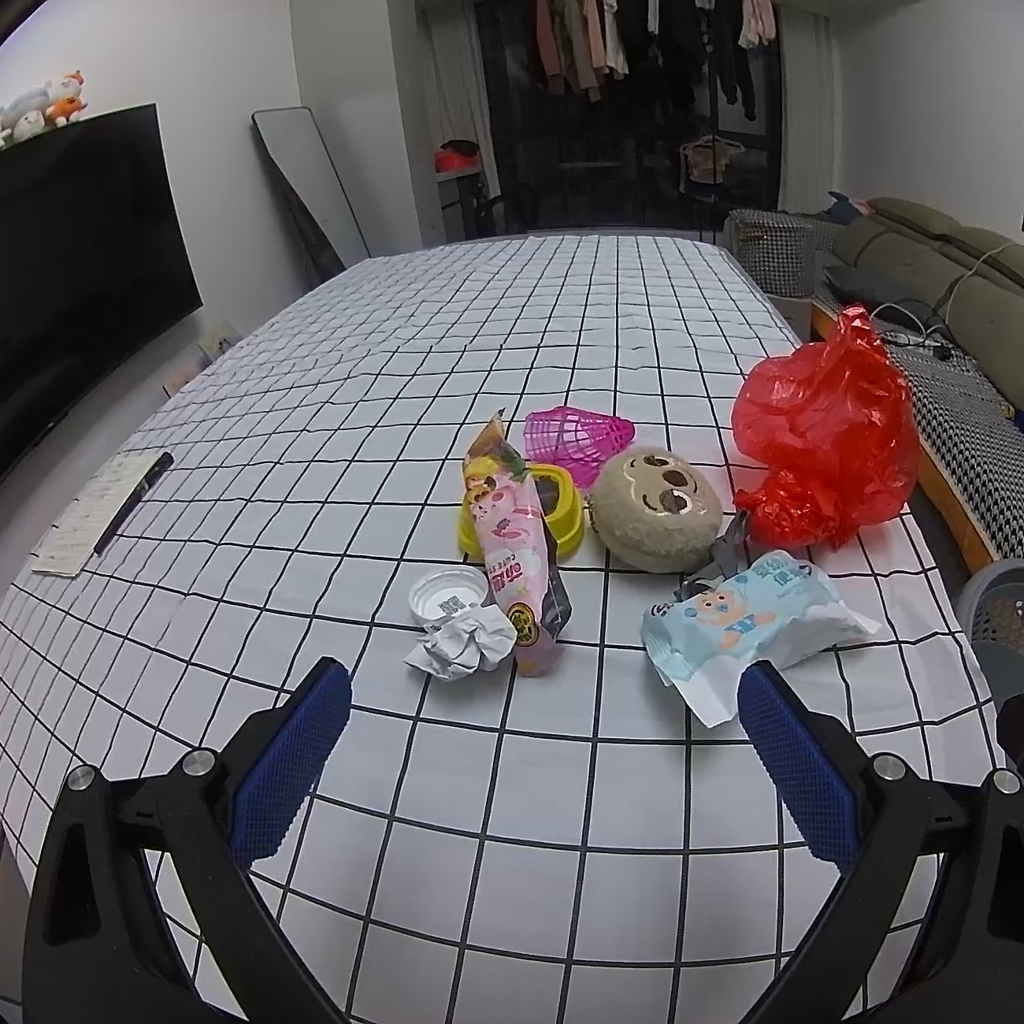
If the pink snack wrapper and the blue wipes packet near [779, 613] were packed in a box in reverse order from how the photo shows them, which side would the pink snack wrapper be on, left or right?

right

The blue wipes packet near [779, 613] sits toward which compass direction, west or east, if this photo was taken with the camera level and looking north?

east

